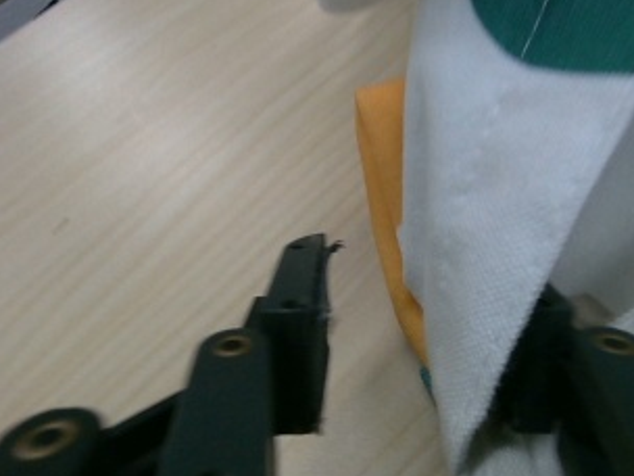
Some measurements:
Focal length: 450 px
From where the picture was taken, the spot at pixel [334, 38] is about 21.9 cm away.
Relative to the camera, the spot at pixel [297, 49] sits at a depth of 22.5 cm.
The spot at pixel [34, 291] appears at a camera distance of 19.9 cm.
